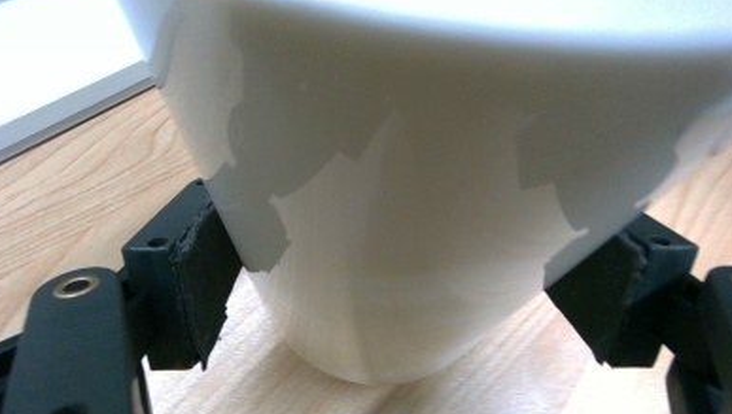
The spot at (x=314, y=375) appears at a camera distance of 4.5in.
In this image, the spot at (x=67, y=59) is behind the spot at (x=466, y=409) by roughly 2.0in.
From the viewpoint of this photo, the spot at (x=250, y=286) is 4.9in away.
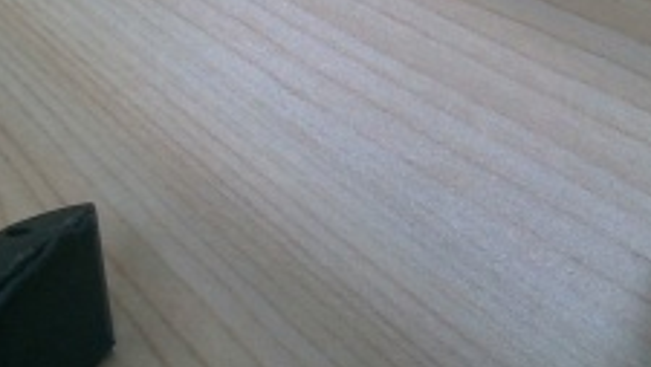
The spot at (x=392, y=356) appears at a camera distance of 3.6in.
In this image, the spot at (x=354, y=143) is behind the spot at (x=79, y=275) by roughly 1.4in.
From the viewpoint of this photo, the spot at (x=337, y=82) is 4.5in away.
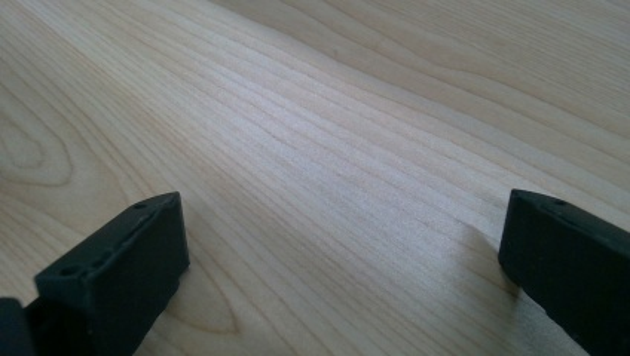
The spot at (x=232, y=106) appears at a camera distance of 4.7in.
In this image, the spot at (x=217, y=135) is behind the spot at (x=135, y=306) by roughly 2.0in.
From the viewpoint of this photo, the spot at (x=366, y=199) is 4.0in away.
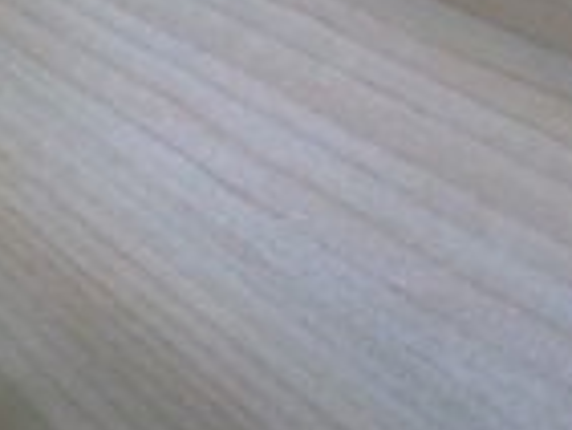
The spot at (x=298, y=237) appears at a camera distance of 4.4in.
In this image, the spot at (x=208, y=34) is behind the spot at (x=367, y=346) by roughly 1.1in.
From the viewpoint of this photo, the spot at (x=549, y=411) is 3.8in away.
